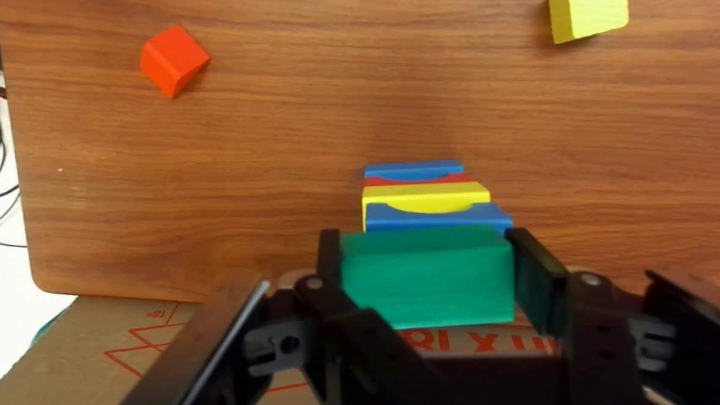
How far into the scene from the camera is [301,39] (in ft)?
0.937

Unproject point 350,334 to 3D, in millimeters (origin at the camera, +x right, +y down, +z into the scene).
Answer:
(-2, 27, 92)

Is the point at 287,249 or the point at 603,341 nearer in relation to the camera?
the point at 603,341

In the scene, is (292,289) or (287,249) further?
(287,249)

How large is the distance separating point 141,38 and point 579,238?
32.1 cm

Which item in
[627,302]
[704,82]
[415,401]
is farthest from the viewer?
[704,82]

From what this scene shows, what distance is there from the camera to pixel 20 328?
4.076 ft

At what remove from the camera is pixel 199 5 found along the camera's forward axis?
0.284m

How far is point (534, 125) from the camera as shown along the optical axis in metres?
0.290

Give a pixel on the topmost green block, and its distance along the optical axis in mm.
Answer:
[428,284], 159 mm

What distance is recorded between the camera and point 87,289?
0.339 meters

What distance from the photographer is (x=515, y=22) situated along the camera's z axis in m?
0.276

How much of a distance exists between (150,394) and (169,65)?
24.0cm

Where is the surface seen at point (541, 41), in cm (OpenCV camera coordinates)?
(11.1, -9.9, 27.8)

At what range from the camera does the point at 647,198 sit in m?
0.296

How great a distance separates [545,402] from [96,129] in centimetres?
32.5

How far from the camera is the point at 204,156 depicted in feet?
1.010

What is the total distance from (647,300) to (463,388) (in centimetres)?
6.5
